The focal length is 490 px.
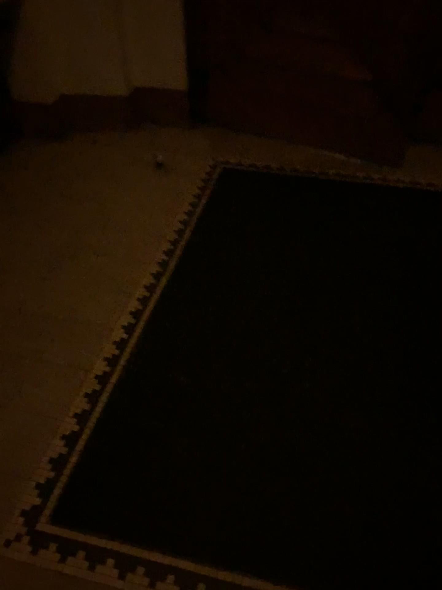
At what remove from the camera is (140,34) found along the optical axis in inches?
111

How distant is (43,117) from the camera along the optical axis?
115 inches

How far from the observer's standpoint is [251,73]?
9.09 ft

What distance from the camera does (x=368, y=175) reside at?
103 inches

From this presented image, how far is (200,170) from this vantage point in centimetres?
267

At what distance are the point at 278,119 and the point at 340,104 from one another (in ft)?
1.26

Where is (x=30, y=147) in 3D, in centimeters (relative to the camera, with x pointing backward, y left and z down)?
(-287, 112, -83)

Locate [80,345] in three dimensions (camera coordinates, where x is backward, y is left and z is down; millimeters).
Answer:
(-1758, 504, 206)

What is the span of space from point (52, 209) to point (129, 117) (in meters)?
0.96

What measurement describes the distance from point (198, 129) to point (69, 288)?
1523 millimetres

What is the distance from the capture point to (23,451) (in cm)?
146

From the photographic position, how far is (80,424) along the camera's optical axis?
1525 millimetres

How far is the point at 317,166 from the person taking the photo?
2.69 metres

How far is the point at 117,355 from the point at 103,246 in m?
0.64

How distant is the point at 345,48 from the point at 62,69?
1.59 metres

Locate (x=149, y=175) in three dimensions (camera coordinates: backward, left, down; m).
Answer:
(-2.63, 0.38, -0.61)

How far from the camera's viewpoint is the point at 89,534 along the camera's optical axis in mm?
1279
